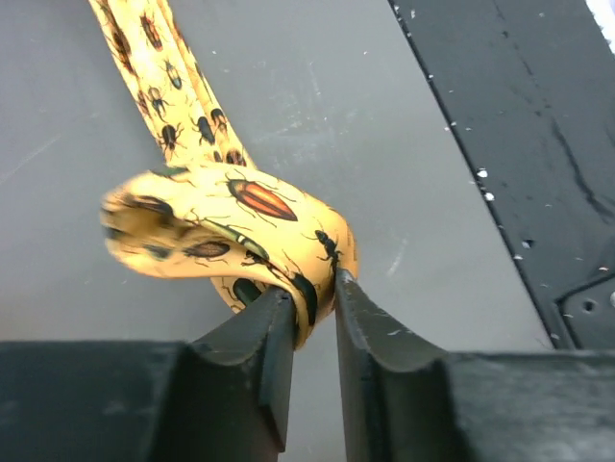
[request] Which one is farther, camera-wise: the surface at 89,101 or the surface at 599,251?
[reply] the surface at 89,101
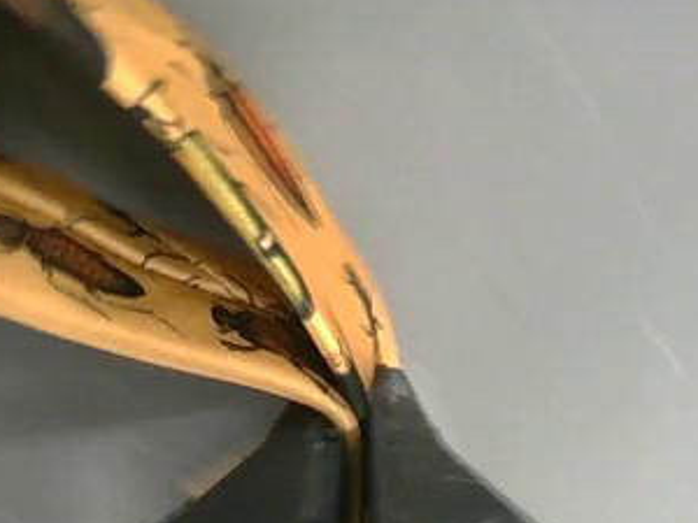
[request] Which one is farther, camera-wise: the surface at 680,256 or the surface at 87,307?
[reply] the surface at 680,256
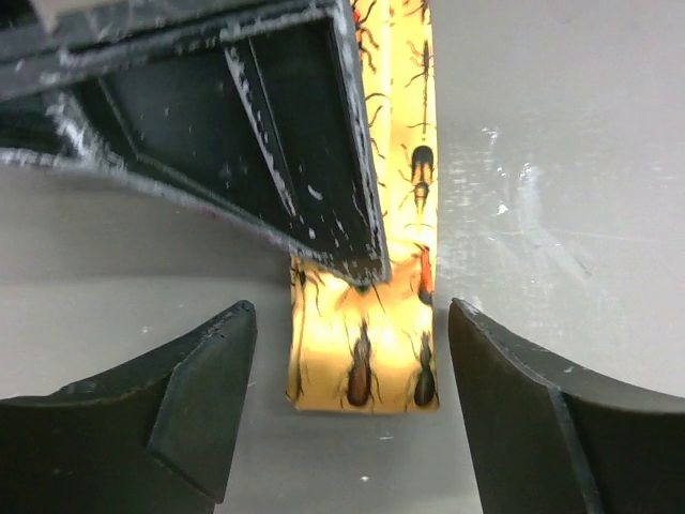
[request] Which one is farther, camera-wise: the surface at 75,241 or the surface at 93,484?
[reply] the surface at 75,241
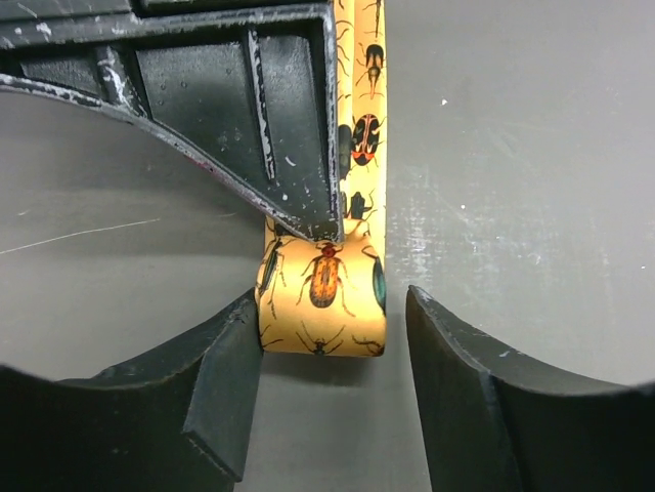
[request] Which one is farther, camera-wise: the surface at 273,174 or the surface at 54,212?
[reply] the surface at 54,212
